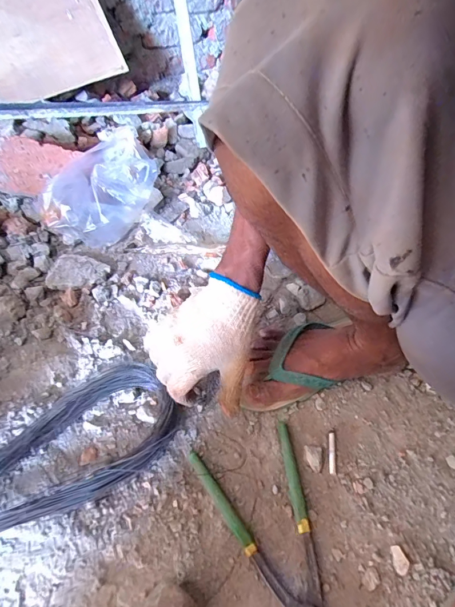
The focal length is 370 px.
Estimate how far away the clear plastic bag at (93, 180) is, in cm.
70.8
